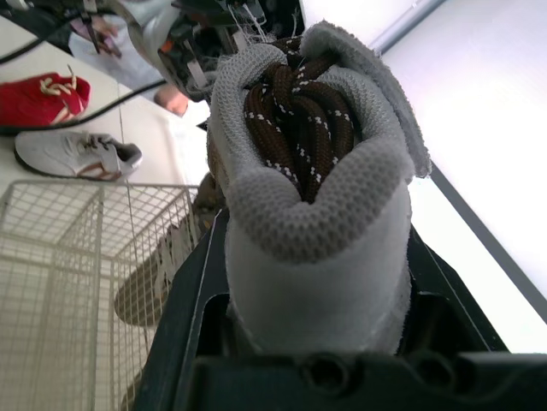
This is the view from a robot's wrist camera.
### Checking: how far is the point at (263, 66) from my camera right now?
7.3 cm

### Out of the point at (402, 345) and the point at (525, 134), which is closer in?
the point at (402, 345)

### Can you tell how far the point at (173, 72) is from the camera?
19.2 cm

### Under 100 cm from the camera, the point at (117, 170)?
yes

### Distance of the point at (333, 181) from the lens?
5.6 cm

